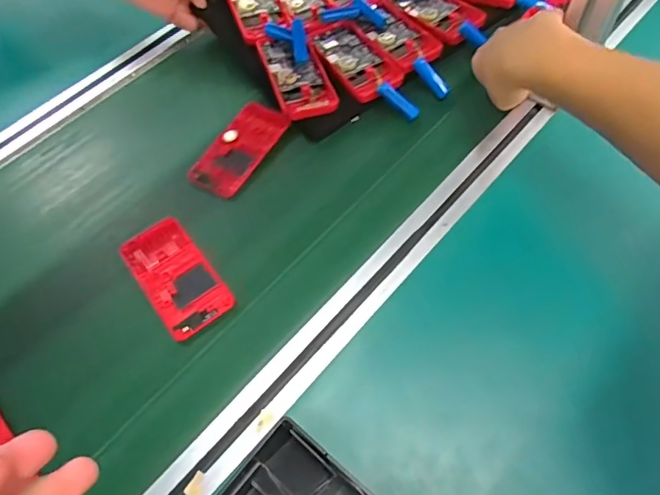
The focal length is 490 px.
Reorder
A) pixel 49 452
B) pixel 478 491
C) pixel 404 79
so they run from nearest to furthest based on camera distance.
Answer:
pixel 49 452 < pixel 478 491 < pixel 404 79

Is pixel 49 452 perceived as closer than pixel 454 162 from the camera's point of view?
Yes

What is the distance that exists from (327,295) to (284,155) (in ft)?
0.546

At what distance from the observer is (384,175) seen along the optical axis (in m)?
0.506

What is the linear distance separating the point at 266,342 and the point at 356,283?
9.7 cm

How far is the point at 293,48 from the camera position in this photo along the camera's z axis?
567 mm

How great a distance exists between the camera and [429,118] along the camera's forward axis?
542 mm

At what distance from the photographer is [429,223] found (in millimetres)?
473

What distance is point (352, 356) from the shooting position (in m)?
0.412

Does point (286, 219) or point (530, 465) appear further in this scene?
point (286, 219)

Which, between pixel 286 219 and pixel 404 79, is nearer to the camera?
pixel 286 219

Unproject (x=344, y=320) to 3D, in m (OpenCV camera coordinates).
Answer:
(0.013, 0.064, 0.434)

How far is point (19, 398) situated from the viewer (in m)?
0.467

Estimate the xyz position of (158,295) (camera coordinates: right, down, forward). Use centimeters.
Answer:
(-15.8, 4.4, 45.3)

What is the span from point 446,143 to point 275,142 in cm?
18.3

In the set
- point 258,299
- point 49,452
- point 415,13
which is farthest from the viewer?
point 415,13

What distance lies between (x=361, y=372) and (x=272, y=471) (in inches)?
4.05

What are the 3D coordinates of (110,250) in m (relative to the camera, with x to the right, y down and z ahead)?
(-0.233, 0.003, 0.521)

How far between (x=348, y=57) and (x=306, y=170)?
15.9 centimetres

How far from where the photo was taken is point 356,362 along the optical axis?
41.0 centimetres

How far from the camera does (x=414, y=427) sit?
1.273ft

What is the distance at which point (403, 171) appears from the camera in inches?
19.97

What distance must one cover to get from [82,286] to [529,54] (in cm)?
48.3
